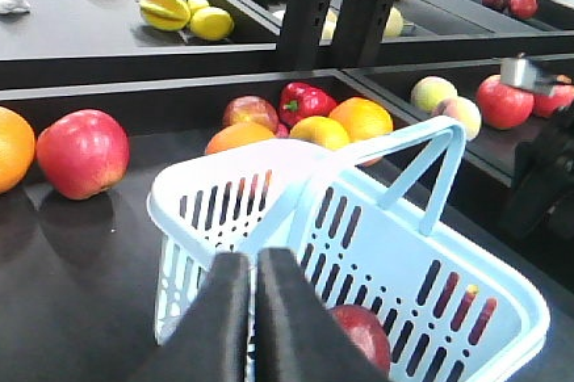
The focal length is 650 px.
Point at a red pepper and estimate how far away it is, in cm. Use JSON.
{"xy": [302, 100], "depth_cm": 94.4}
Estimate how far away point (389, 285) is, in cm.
55.5
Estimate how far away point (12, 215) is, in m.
0.667
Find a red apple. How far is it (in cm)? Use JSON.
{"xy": [83, 148], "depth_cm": 66.8}
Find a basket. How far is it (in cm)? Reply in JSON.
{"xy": [463, 319], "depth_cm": 52.8}
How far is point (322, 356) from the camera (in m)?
0.080
